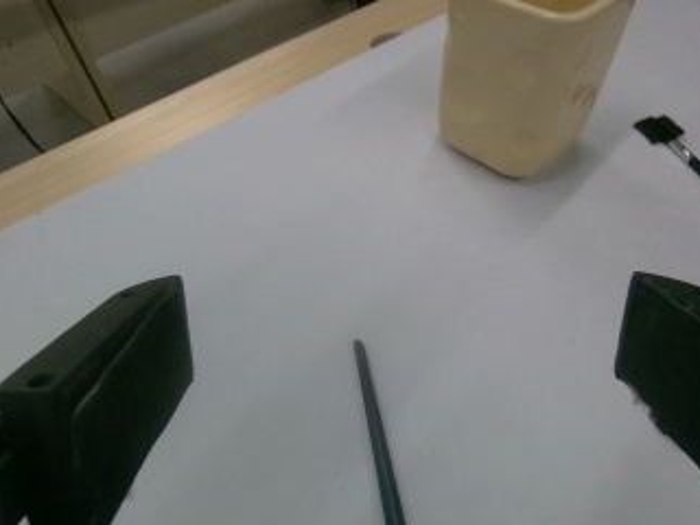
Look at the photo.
[INFO] the spot at pixel (184, 162)–the handle at (375, 445) distance: 24.1 centimetres.
[INFO] estimated depth of the spot at pixel (99, 88): 134.9 centimetres.
